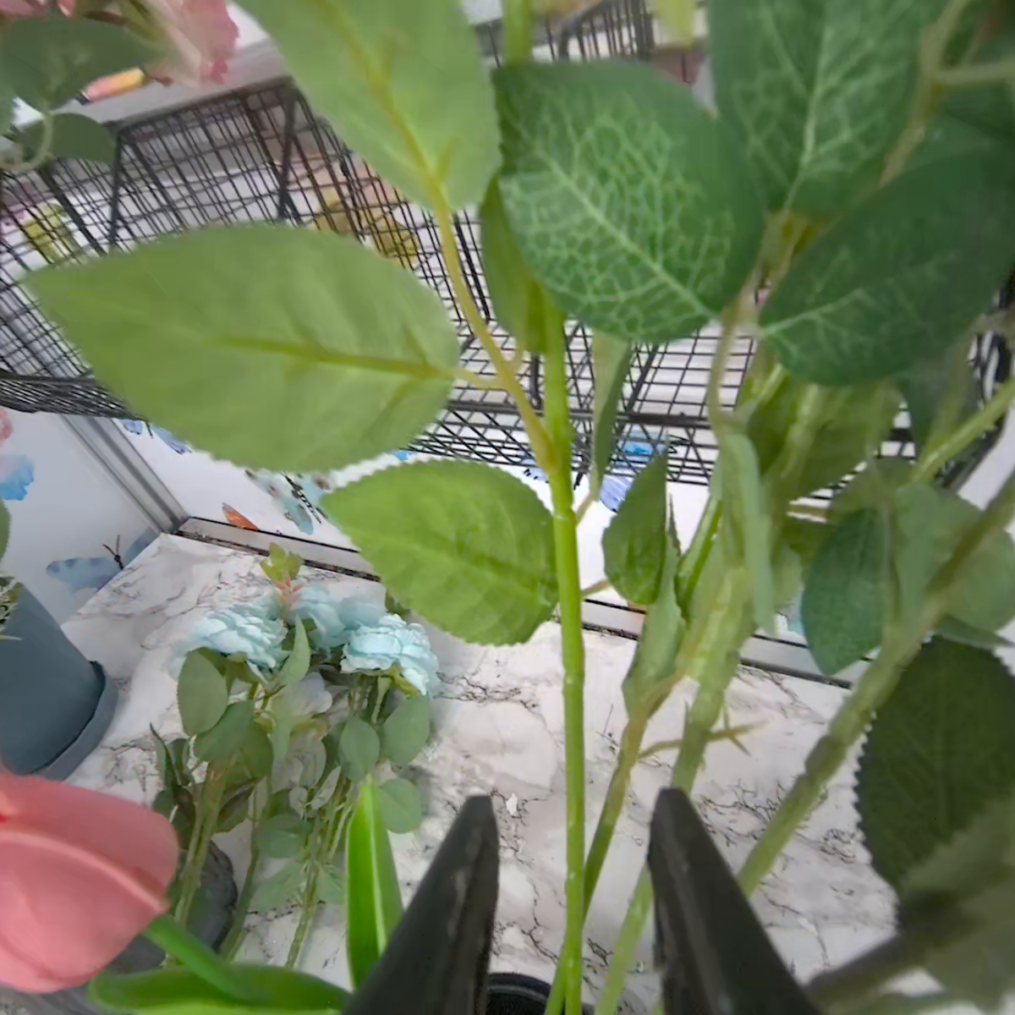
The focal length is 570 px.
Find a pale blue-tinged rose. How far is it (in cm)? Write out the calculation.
Pixel: (394, 643)
Opposite edges: (350, 636), (437, 662)
Size in pixels = √((437 − 350)² + (662 − 636)²) = 91 px
Real size ≈ 6.9 cm
Distance from the camera = focal length × real size / size in pixels = 570 × 6.9 / 91 = 43.2 cm
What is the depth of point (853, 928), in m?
0.318
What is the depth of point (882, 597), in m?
0.105
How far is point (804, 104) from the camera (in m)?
0.076
